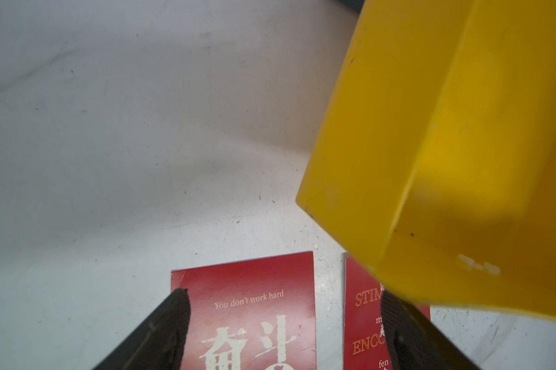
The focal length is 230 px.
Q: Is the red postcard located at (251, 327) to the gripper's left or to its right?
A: Left, as far as I can tell.
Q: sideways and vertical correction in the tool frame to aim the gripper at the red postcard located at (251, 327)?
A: You'd move 0.018m to the left and 0.077m down.
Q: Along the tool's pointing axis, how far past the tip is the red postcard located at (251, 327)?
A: Approximately 0.032m.
